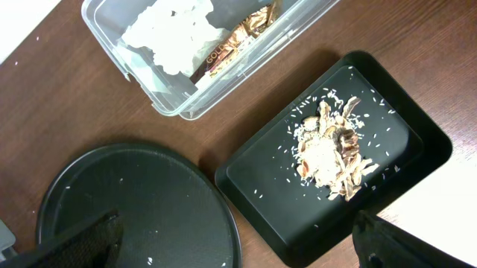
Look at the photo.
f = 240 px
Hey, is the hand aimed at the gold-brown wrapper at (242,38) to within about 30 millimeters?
No.
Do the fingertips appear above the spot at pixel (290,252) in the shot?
Yes.
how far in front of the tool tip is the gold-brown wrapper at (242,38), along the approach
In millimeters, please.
Ignoring sideways offset, the gold-brown wrapper at (242,38) is ahead of the fingertips along the gripper's pointing direction by 292 millimeters.
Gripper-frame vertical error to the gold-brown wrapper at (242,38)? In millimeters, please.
For the arm to point straight at the gold-brown wrapper at (242,38), its up/down shift in the gripper frame is 52 millimeters up.
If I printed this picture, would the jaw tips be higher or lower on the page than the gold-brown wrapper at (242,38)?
In the picture, the jaw tips appear lower than the gold-brown wrapper at (242,38).
